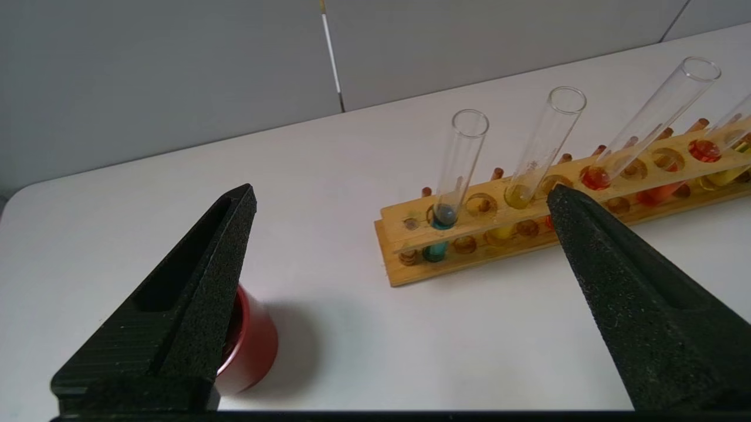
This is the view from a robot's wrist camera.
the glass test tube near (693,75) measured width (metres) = 0.02
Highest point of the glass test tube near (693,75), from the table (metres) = 0.19
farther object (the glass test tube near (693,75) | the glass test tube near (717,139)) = glass test tube near (717,139)
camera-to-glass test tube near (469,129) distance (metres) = 0.19
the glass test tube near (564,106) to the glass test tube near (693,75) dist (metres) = 0.07
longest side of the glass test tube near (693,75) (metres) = 0.10
